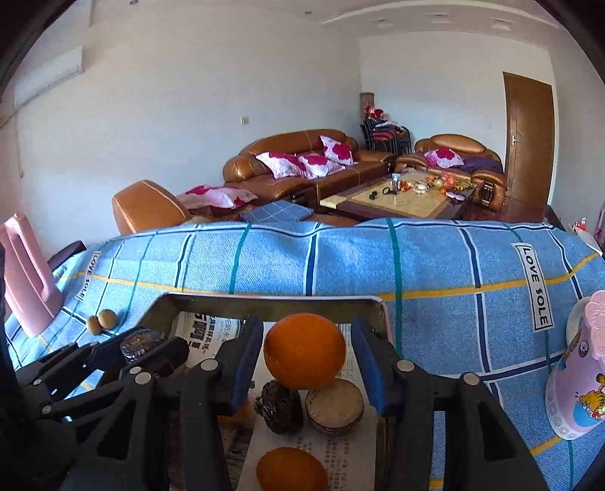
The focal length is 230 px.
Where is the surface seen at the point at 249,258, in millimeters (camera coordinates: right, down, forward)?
(-56, -2, 231)

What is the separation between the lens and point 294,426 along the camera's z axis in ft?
0.386

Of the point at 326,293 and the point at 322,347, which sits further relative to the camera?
the point at 326,293

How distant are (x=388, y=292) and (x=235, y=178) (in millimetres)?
2303

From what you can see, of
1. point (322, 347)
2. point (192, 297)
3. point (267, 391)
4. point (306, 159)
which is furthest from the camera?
point (306, 159)

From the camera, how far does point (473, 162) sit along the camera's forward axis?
7.467 ft

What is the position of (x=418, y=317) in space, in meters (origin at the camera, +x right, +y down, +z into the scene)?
(0.095, 0.049, 0.176)

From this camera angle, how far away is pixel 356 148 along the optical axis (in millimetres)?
3095

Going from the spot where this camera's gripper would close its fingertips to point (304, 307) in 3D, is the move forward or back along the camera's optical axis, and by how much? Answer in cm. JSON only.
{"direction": "forward", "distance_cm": 4.9}

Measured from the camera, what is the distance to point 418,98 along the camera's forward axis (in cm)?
284.6

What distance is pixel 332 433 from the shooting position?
0.110 meters

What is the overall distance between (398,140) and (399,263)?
3.717 metres

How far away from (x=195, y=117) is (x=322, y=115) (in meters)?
1.916

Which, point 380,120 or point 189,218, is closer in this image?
point 189,218

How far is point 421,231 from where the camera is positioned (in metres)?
0.208

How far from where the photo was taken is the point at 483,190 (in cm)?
209.5

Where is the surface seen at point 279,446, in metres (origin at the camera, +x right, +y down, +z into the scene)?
(-0.017, 0.121, 0.114)

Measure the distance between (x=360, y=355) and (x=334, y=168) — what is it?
2.497 metres

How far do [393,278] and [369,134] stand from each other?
12.684 feet

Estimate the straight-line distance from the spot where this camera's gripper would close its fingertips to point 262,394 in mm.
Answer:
53

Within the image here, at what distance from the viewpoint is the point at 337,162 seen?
102.39 inches

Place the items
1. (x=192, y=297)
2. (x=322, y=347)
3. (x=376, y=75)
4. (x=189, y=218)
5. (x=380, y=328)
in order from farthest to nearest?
(x=376, y=75)
(x=189, y=218)
(x=192, y=297)
(x=380, y=328)
(x=322, y=347)

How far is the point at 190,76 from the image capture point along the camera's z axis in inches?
63.21

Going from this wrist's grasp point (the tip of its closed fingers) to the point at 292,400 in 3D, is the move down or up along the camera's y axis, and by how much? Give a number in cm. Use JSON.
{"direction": "down", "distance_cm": 4.9}

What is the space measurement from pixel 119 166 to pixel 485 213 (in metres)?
3.891

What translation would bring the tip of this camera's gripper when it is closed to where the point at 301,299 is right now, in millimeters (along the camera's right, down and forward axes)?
(-4, -7, 43)

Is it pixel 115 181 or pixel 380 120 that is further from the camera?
pixel 380 120
